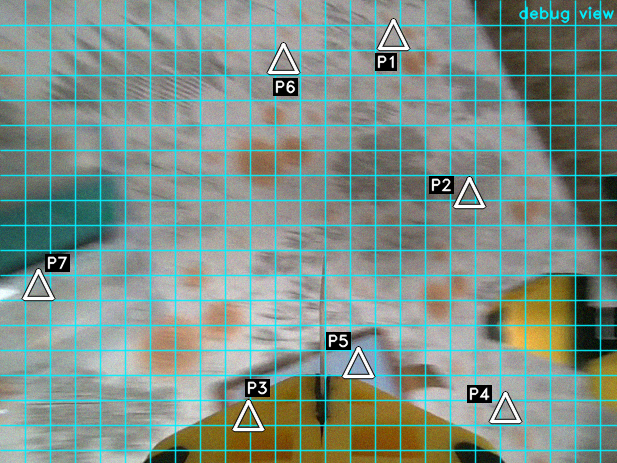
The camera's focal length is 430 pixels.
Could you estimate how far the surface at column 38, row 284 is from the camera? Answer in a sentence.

From the lens, the surface at column 38, row 284 is about 264 mm away.

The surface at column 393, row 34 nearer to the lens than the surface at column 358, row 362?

No.

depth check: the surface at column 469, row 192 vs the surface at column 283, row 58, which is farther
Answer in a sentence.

Between the surface at column 283, row 58 and the surface at column 469, row 192, the one that lies farther from the camera is the surface at column 469, row 192.

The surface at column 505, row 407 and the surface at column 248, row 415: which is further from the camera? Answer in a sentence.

From the camera's viewpoint, the farther of the surface at column 505, row 407 and the surface at column 248, row 415 is the surface at column 505, row 407.

